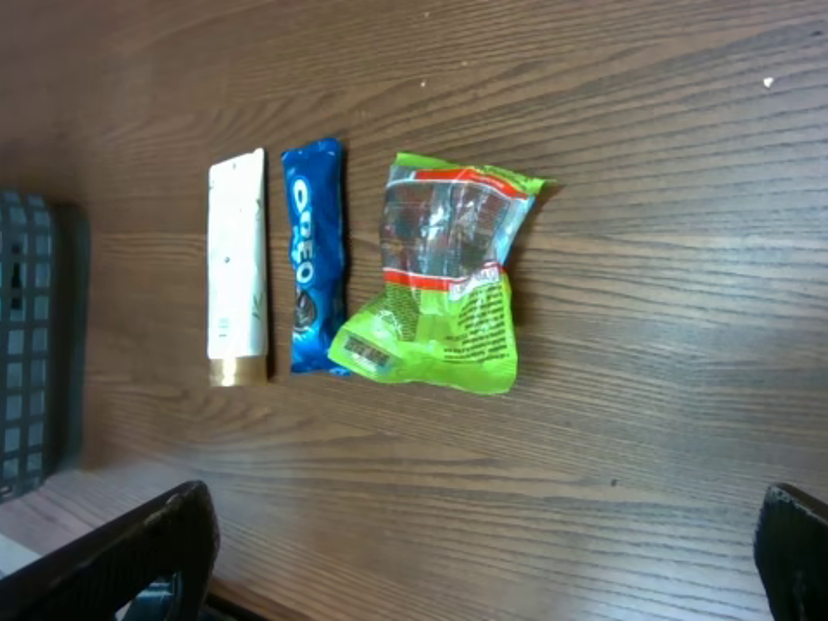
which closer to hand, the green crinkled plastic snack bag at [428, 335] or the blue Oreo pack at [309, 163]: green crinkled plastic snack bag
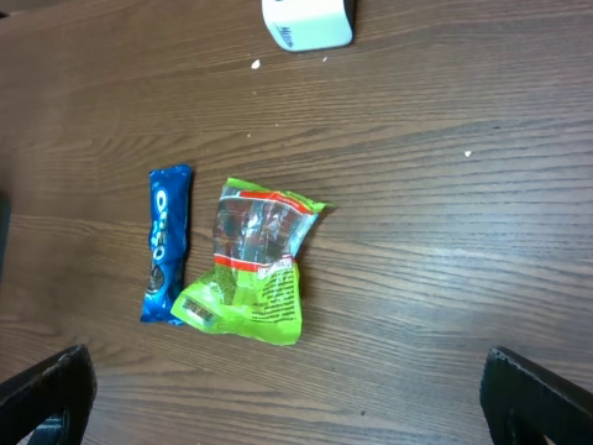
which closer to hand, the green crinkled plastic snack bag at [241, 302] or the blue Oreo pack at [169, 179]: green crinkled plastic snack bag
